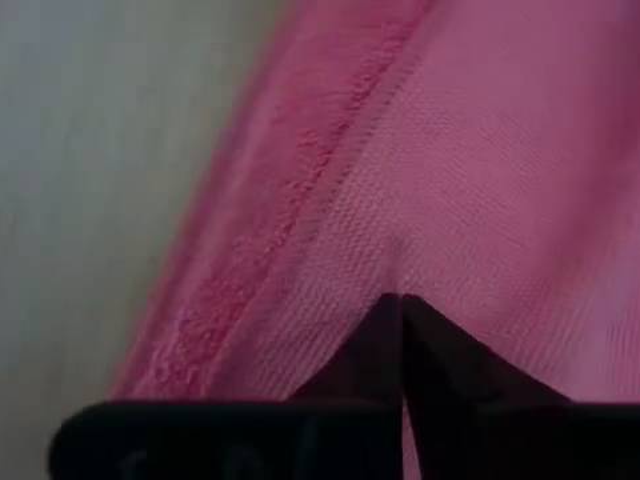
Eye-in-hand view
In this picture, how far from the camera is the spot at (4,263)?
about 0.074 m
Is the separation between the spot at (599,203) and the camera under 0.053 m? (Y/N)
N
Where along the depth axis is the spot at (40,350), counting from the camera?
about 0.075 m
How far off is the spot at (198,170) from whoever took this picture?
about 0.084 m
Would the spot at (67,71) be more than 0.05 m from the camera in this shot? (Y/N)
Y
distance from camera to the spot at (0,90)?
about 0.077 m
